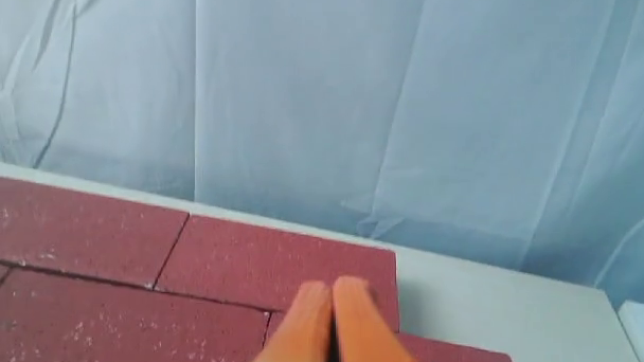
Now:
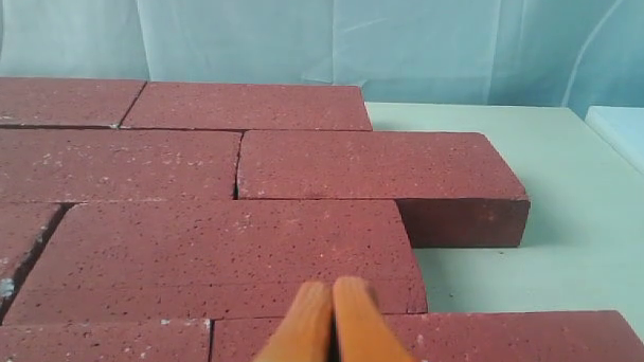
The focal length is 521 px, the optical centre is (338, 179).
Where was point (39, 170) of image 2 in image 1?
[69, 350]
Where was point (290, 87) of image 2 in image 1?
[327, 242]
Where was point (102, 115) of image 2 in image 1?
[139, 267]
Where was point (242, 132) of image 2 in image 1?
[270, 312]
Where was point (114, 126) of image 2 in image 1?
[149, 286]
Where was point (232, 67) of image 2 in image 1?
[275, 184]
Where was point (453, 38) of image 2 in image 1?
[500, 199]
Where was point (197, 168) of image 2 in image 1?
out of view
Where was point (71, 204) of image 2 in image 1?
out of view
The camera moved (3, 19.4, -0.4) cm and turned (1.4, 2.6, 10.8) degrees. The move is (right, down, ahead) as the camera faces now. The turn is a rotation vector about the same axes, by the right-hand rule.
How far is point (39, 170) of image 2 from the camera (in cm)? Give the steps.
Same point in image 1: (69, 350)
Lens distortion: small
Corrected for the turn = (69, 350) rotated by (-1.4, -2.6, -10.8) degrees = (75, 420)
Shift in y = 420 − 170 = 250 px
Pixels from centre = 420 − 179 = 241 px
Depth = (focal length × move down − pixels from centre × move ahead) ÷ shift = (521 × 19.4 − 241 × (-0.4)) ÷ 250 = (10107.4 − (-96.4)) ÷ 250 = 10203.8 ÷ 250 = 40.8 cm
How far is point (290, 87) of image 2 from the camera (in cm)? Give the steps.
Same point in image 1: (327, 242)
Lens distortion: small
Corrected for the turn = (327, 242) rotated by (-1.4, -2.6, -10.8) degrees = (317, 258)
Shift in y = 258 − 87 = 171 px
Pixels from centre = 258 − 179 = 79 px
Depth = (focal length × move down − pixels from centre × move ahead) ÷ shift = (521 × 19.4 − 79 × (-0.4)) ÷ 171 = (10107.4 − (-31.6)) ÷ 171 = 10139 ÷ 171 = 59.3 cm
